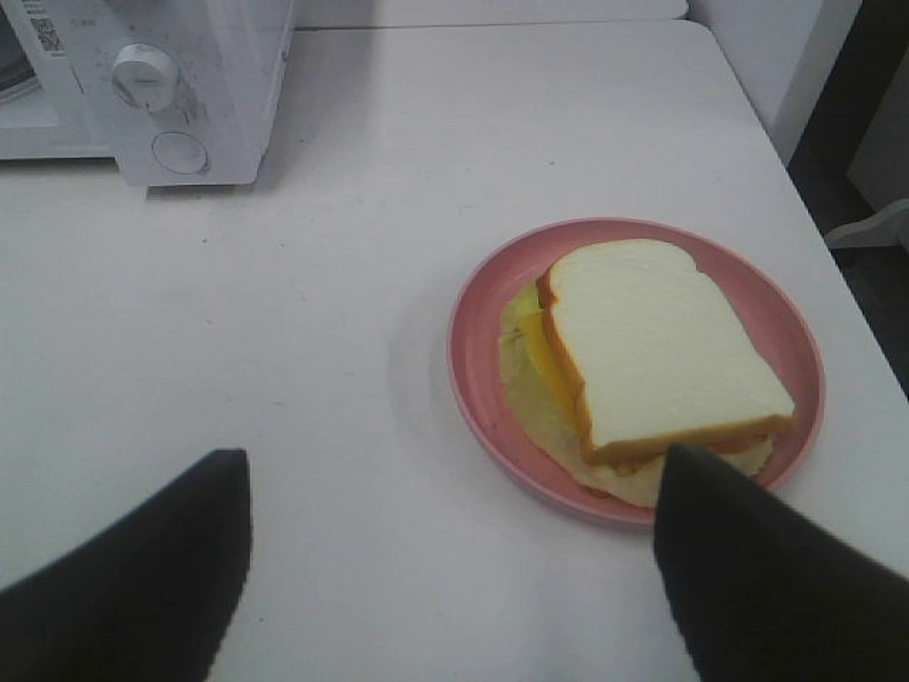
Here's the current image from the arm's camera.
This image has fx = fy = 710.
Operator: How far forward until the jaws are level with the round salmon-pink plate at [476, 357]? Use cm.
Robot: Something like 27.8 centimetres.
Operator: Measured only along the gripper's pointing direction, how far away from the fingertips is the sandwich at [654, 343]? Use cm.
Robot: That'd be 23.9 centimetres.
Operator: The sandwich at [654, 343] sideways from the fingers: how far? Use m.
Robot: Should be 0.109 metres to the right.
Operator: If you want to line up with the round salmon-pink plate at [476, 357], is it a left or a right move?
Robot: Easy: right.
